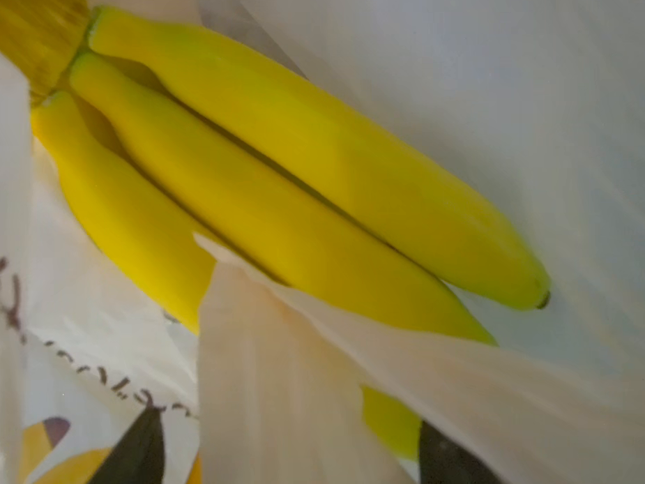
- How long do you think the banana @ 391,189 is, in centimeters? Reply in plain English.
- Probably 19.3 cm.
- narrower than 5.8 cm, the banana @ 391,189? (Y/N)
- Y
- Please report the distance between the lens and the banana @ 391,189. Measure in centimeters. Reply in plain English.
- 16.3 cm, roughly.
